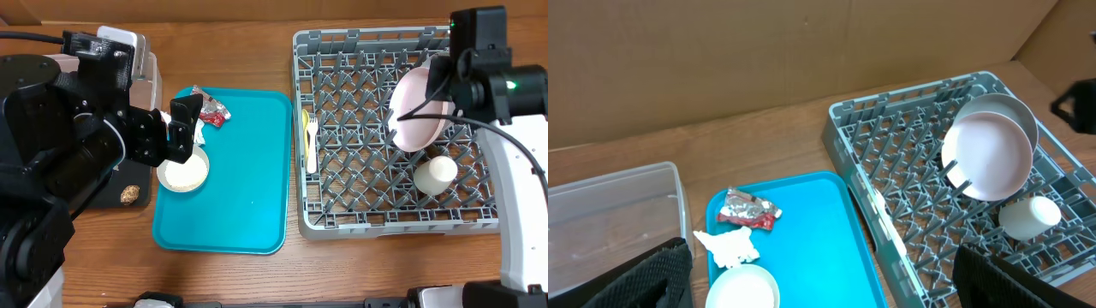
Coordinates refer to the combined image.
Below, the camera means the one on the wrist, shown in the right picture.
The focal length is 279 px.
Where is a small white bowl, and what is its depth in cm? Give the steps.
Location: (743, 289)
Edge pixels: (711, 286), (777, 286)
Span in pixels = 777 - 711 = 66 px
Physical span ~ 11.3 cm
Depth = focal length * physical span / span in pixels = 279 * 11.3 / 66 = 47.8 cm
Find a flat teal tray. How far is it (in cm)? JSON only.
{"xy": [806, 223], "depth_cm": 58.7}
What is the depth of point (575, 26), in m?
0.45
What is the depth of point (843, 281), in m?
0.53
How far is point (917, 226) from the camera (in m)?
0.59
